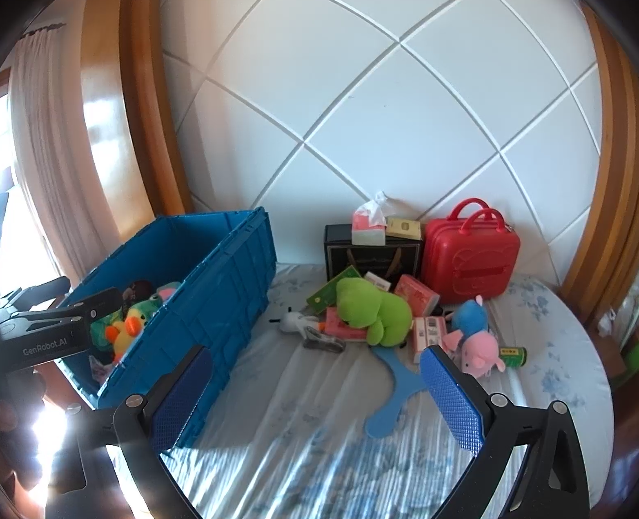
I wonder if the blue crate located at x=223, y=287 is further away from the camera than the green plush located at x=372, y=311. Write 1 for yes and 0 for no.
0
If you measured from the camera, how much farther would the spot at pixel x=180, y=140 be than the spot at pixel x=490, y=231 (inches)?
7.0
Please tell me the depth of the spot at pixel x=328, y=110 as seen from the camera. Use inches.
24.8
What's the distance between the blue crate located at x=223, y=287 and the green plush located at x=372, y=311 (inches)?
12.7
